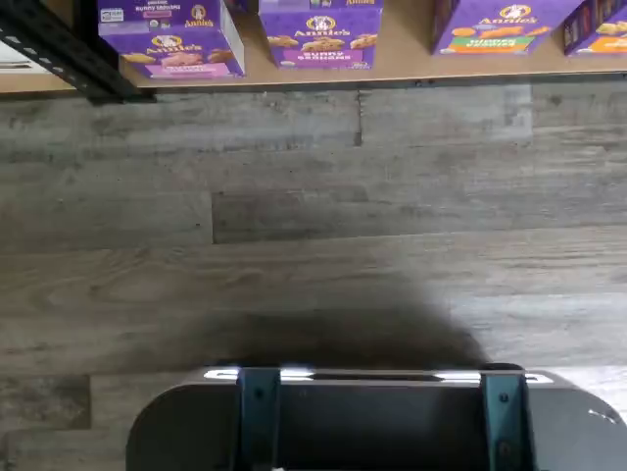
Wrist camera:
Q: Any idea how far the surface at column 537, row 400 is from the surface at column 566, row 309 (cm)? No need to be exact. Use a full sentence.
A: From the surface at column 537, row 400 to the surface at column 566, row 309 it is 35 cm.
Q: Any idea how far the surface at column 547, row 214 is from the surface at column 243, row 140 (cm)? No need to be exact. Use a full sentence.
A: From the surface at column 547, row 214 to the surface at column 243, row 140 it is 49 cm.
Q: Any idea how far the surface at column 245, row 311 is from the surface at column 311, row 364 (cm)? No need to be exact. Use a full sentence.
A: From the surface at column 245, row 311 to the surface at column 311, row 364 it is 13 cm.
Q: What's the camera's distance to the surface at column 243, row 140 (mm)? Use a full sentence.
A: The camera sees the surface at column 243, row 140 at a depth of 937 mm.
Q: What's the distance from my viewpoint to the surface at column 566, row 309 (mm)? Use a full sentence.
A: The depth of the surface at column 566, row 309 is 911 mm.
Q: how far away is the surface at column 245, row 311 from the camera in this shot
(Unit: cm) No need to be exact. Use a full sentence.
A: The surface at column 245, row 311 sits 93 cm from the camera.
